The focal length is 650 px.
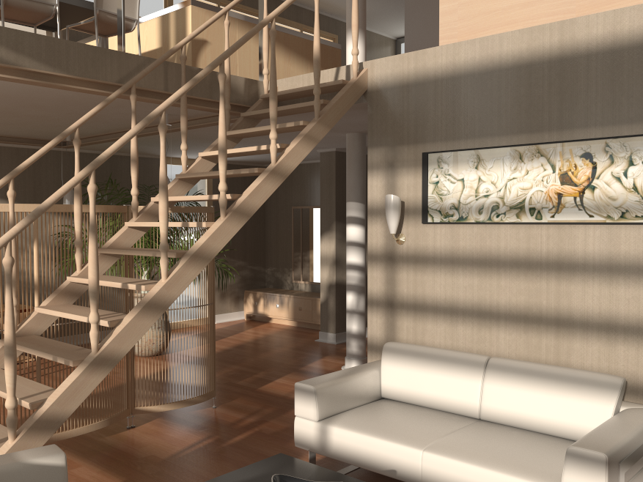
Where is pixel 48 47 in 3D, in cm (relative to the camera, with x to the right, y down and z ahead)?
(-172, -122, 406)

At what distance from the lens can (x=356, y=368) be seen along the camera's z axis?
13.7 ft

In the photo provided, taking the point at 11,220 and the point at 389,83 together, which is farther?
the point at 389,83

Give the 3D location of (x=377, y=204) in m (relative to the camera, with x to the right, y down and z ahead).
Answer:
(0.41, -0.27, 4.78)

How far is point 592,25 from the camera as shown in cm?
375

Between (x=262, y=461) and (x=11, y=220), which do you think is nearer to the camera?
(x=262, y=461)

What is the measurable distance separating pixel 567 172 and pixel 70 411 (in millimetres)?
3014

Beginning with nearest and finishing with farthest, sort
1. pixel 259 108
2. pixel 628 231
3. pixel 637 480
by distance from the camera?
pixel 637 480 < pixel 628 231 < pixel 259 108

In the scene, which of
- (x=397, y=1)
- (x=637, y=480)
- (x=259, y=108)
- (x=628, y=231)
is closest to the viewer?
(x=637, y=480)

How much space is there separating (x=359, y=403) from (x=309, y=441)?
42 cm

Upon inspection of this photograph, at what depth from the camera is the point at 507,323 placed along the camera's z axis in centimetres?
413

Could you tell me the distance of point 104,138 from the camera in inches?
280

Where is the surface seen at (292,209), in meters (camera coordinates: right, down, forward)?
(-0.45, -0.49, 9.91)

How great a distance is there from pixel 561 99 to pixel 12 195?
328cm

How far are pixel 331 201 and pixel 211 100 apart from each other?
3.18 metres

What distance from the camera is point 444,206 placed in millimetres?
4394

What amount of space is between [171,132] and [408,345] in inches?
137

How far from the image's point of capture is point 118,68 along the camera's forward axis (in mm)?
4438

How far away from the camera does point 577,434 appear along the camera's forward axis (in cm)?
336

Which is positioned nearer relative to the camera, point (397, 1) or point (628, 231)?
point (628, 231)

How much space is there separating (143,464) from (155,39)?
4.27m

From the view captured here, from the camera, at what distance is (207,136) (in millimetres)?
6732

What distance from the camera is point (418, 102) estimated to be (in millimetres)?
4524
